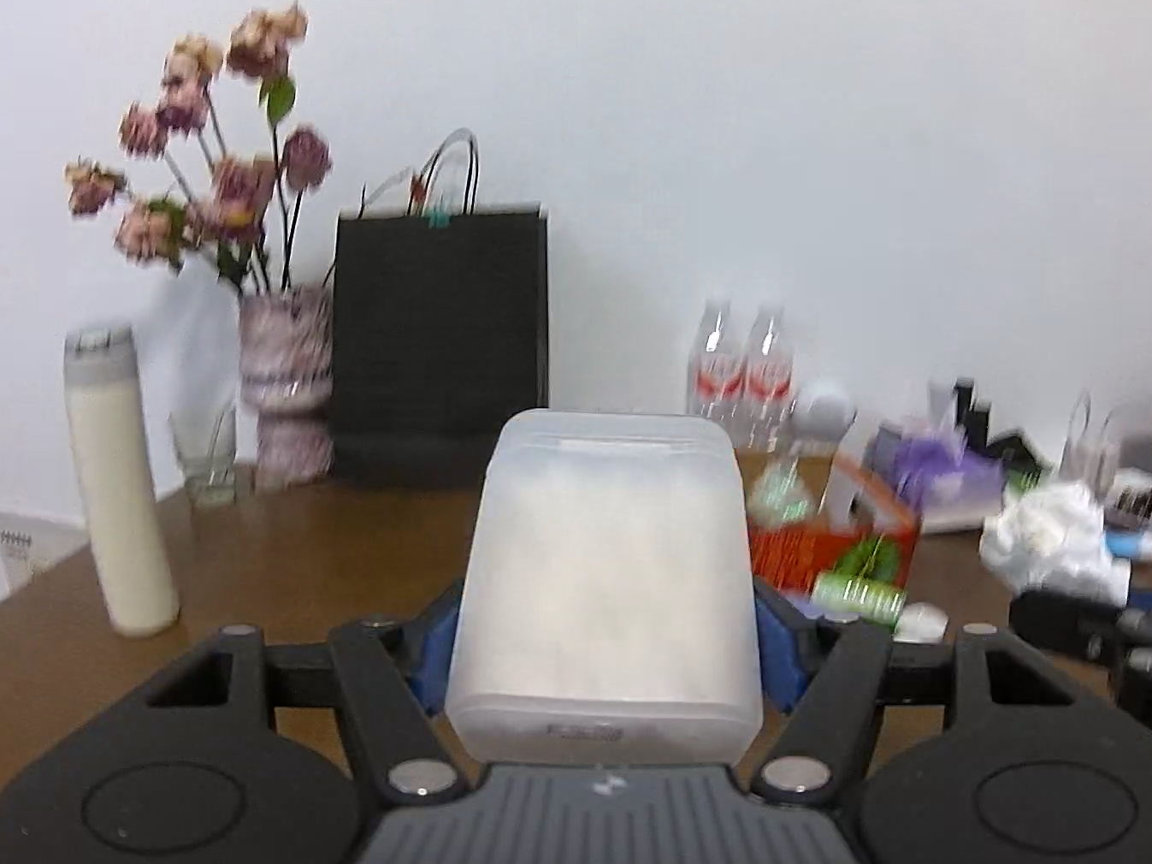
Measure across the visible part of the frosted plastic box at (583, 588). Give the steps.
Real size ~ 5.9 cm
Edges: (464, 585), (753, 593)
Size in pixels = sqrt((753 - 464)**2 + (593 - 585)**2) = 289 px
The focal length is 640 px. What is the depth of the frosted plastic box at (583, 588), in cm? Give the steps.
Distance from the camera = focal length * real size / size in pixels = 640 * 5.9 / 289 = 13.1 cm
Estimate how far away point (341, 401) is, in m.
0.686
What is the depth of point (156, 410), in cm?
80.1
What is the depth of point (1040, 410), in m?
0.801
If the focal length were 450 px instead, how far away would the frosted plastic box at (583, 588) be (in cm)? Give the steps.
Distance from the camera = focal length * real size / size in pixels = 450 * 5.9 / 289 = 9.2 cm
